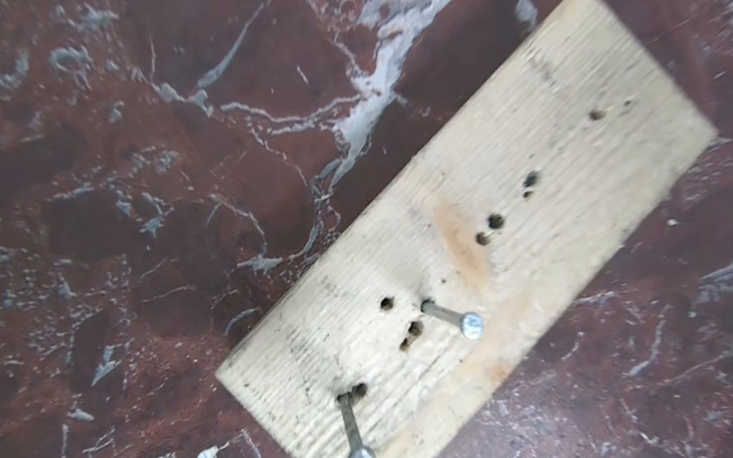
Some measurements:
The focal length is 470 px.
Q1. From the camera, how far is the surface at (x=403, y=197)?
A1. 17.7 centimeters

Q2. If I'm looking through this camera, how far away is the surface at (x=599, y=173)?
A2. 18.8 centimeters

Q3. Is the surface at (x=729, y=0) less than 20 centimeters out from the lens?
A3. no

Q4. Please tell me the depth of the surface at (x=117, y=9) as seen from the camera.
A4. 20.5 centimeters

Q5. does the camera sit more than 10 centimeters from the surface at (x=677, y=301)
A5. yes

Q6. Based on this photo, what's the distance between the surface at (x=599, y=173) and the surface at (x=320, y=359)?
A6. 12.7 centimeters

